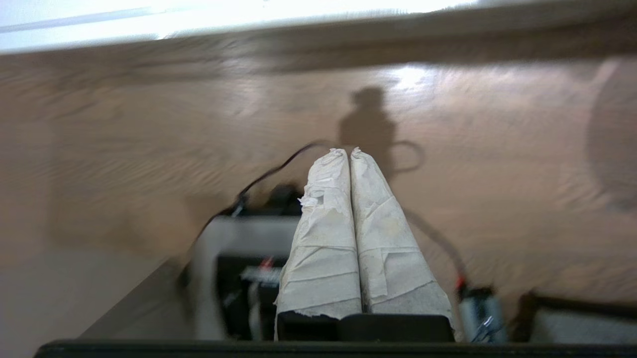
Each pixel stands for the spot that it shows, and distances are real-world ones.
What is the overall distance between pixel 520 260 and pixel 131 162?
3.975ft

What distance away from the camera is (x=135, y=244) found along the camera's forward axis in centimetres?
117.8

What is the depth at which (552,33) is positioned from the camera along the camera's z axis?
2.255 feet

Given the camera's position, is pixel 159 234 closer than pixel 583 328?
No

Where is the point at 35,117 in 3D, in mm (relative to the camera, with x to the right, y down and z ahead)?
(-981, -215, 1114)

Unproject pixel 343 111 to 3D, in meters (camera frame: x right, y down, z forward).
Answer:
(0.064, -0.178, 0.850)

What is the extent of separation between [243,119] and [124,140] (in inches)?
17.32

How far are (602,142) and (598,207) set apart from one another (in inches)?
6.35

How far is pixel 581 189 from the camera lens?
770 millimetres

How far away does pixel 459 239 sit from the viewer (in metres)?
0.879

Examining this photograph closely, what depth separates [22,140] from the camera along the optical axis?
116.7 centimetres

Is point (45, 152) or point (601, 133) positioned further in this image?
point (45, 152)

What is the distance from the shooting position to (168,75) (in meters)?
0.941

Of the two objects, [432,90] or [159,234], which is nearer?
[432,90]

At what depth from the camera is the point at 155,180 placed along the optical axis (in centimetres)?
106.9

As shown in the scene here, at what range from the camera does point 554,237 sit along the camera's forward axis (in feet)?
2.682

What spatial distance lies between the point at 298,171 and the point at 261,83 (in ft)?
0.861

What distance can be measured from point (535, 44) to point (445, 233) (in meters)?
0.496

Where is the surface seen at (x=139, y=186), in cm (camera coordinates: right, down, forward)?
(-60.9, 2.4, 109.3)

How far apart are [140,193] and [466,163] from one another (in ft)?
3.365

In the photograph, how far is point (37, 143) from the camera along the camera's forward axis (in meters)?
1.152
